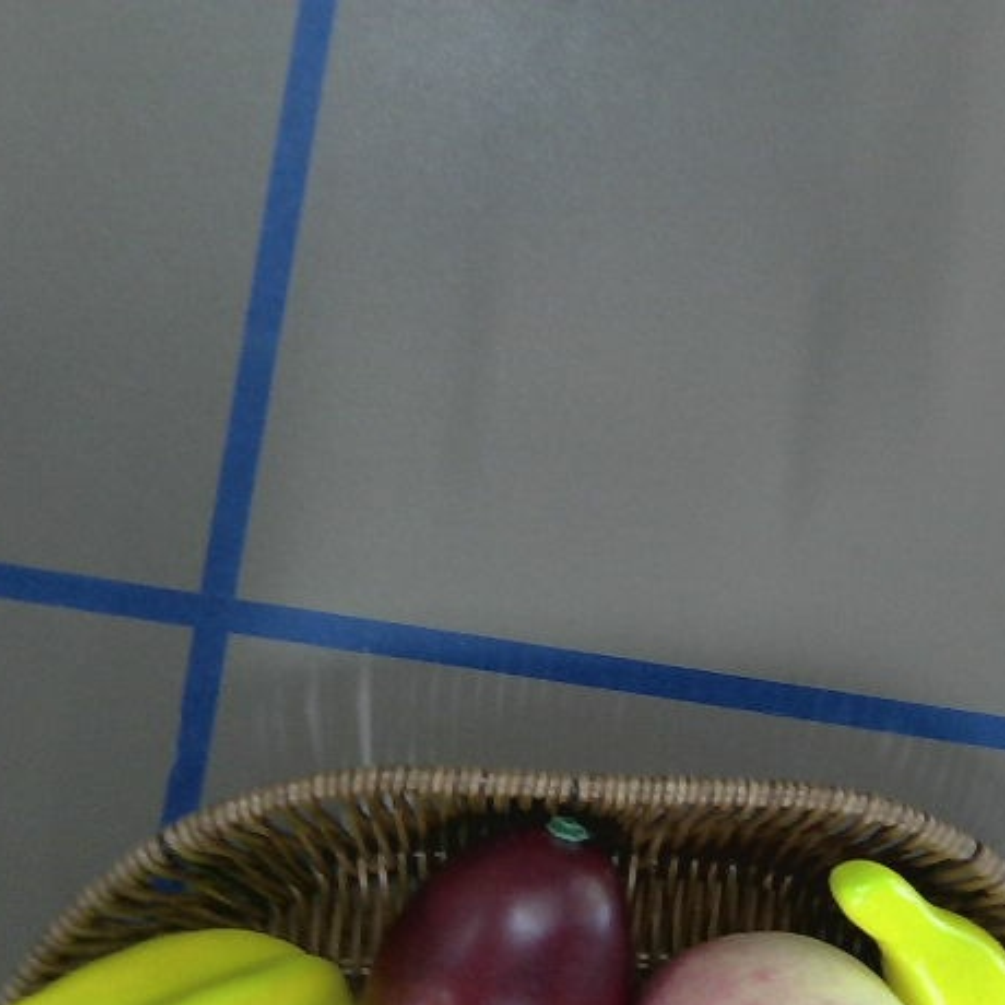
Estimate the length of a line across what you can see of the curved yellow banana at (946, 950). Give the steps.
True span ≈ 2.7 cm
Edges: (892, 988), (980, 927)
Apparent span = √((980 - 892)² + (988 - 927)²) = 107 px
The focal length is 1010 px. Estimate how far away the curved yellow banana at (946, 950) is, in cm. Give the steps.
Distance from the camera = focal length · true span / apparent span = 1010 · 2.7 / 107 = 25.5 cm
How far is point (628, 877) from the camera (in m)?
0.274
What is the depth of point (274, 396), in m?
0.278
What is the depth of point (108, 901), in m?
0.250
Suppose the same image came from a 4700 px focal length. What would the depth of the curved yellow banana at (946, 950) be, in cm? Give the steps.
Distance from the camera = focal length · true span / apparent span = 4700 · 2.7 / 107 = 118.6 cm
